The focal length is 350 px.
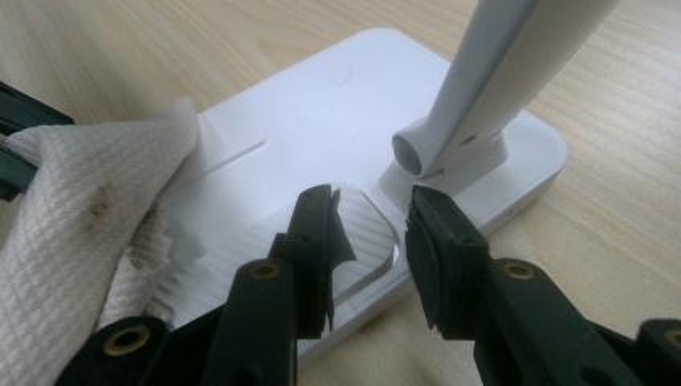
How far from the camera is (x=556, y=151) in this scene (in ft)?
0.415

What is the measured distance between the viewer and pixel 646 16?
0.616 feet

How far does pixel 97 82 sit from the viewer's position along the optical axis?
210 mm

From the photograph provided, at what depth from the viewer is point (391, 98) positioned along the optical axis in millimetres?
153

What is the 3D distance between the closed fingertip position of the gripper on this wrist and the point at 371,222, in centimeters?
0.3

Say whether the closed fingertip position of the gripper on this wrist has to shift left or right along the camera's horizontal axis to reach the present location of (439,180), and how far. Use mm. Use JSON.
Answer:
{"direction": "right", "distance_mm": 23}

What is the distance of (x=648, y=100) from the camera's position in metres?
0.157

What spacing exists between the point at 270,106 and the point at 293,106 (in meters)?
0.011

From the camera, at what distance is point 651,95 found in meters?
0.158

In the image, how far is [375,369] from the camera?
111mm

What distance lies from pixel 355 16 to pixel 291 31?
0.135ft

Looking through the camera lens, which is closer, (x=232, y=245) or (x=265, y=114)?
(x=232, y=245)

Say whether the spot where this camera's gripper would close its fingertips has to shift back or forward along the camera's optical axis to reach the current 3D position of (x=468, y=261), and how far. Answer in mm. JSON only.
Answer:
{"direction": "back", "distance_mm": 42}

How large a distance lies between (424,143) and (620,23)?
179mm

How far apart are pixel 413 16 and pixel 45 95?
0.745 feet

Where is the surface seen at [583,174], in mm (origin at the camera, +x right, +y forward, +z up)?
(99, 140, 7)

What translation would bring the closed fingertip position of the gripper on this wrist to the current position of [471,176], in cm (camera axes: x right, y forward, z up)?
(3.7, 0.8, 1.2)

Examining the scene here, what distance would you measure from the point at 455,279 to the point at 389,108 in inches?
3.75

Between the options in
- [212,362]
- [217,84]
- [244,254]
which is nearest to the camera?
[212,362]

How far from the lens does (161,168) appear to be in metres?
0.126

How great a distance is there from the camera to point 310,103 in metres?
0.158

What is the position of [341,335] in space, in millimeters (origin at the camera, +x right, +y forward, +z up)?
(0, 107, -44)

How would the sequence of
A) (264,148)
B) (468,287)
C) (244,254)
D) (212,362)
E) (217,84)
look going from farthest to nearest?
(217,84) > (264,148) > (244,254) > (468,287) > (212,362)

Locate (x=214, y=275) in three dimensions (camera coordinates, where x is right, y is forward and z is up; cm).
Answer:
(-3.9, 10.8, -2.6)

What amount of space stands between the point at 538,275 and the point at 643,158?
0.387ft

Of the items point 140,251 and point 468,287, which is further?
point 140,251

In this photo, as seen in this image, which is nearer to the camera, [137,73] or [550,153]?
[550,153]
